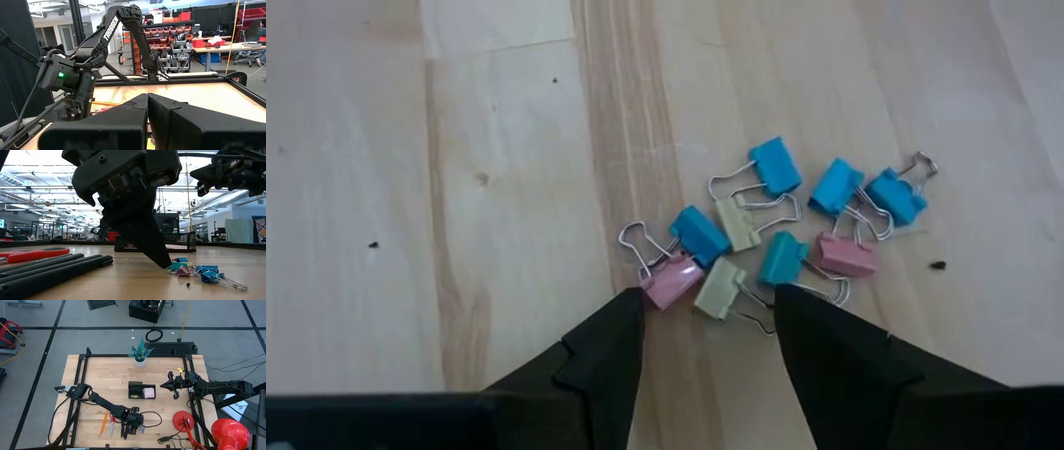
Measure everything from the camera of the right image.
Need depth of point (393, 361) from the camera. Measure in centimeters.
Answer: 9.9 cm
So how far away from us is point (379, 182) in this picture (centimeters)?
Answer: 10.7 cm
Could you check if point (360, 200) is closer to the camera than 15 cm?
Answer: yes
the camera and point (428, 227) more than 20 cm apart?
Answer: no
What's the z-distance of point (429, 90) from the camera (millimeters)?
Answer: 112 mm
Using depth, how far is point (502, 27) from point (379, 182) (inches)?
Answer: 2.2 in
